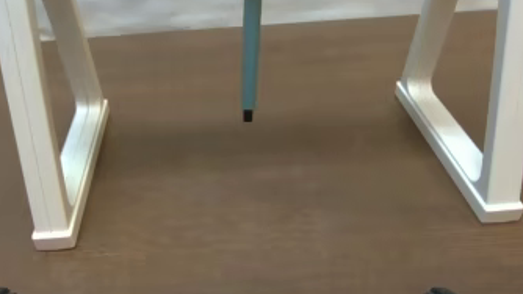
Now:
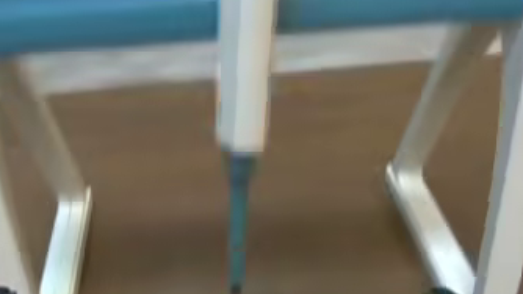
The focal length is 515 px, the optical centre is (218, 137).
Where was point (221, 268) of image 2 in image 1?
[233, 159]
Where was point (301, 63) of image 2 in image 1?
[313, 14]
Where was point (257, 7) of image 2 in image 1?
out of view
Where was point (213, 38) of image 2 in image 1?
out of view
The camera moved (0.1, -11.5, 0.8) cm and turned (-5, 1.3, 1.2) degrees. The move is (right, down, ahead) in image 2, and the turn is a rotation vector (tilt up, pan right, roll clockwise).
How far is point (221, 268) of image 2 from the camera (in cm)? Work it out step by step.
In image 1: (233, 159)
Lens distortion: small
With the camera's turn undone = (233, 159) rotated by (5, -1.3, -1.2) degrees = (221, 114)
Shift in y = 114 - 268 = -154 px
Pixels from centre = 114 - 137 = -23 px
Depth = (focal length * move down - pixels from centre * move ahead) / shift = (515 * (-11.5) - (-23) * 0.8) / (-154) = (-5922.5 - (-18.4)) / (-154) = -5904.1 / (-154) = 38.3 cm
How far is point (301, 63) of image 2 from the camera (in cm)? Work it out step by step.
In image 1: (313, 14)
Lens distortion: small
With the camera's turn undone = (313, 14) rotated by (5, -1.3, -1.2) degrees = (300, -36)
Shift in y = -36 - 63 = -99 px
Pixels from centre = -36 - 137 = -173 px
Depth = (focal length * move down - pixels from centre * move ahead) / shift = (515 * (-11.5) - (-173) * 0.8) / (-99) = (-5922.5 - (-138.4)) / (-99) = -5784.1 / (-99) = 58.4 cm
